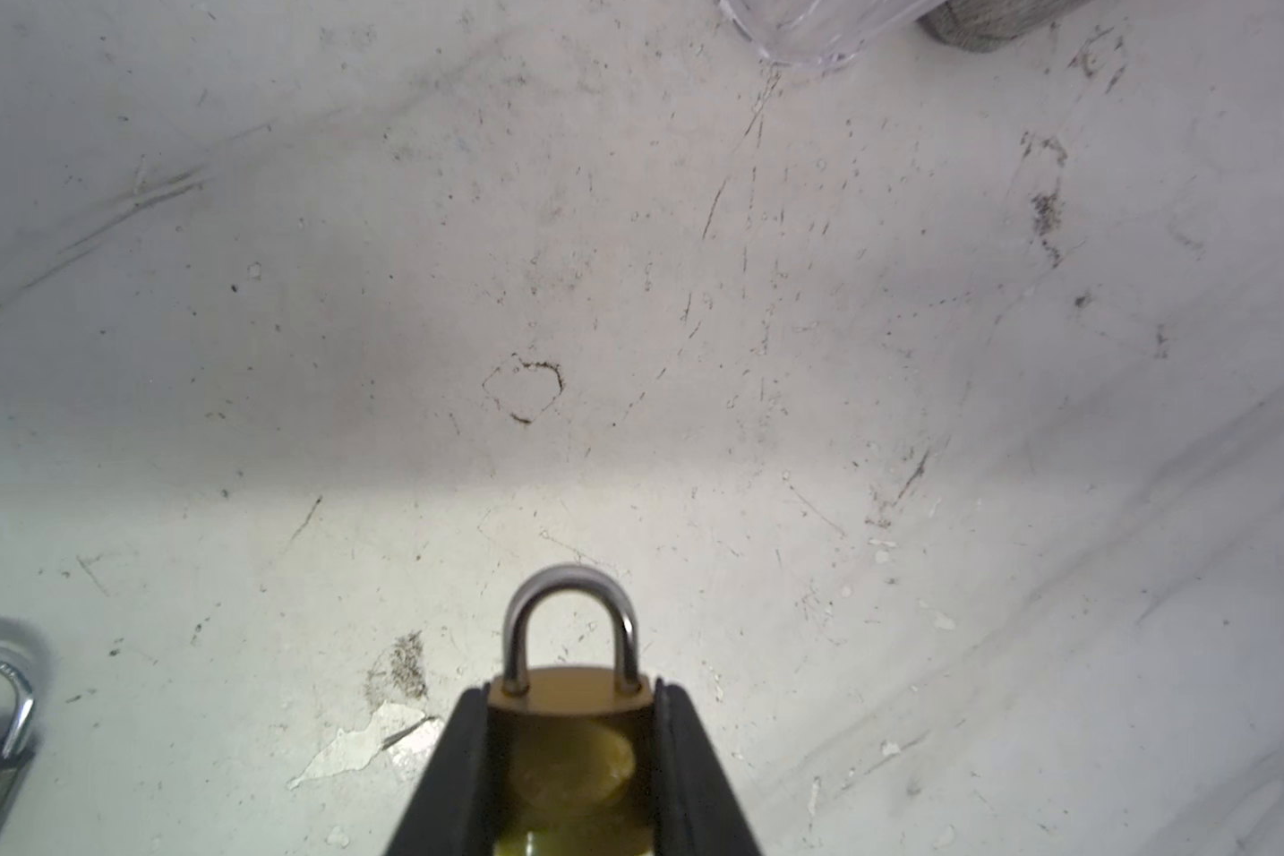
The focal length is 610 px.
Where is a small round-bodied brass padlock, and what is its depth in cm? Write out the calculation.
Location: (569, 716)
Edges: (490, 715), (652, 715)
Size in pixels = 652 − 490 = 162 px
Physical size ≈ 2.3 cm
Depth = focal length × physical size ÷ size in pixels = 610 × 2.3 ÷ 162 = 8.7 cm
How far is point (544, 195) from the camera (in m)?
0.191
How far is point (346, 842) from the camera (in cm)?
17.5
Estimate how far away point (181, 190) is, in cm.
16.8
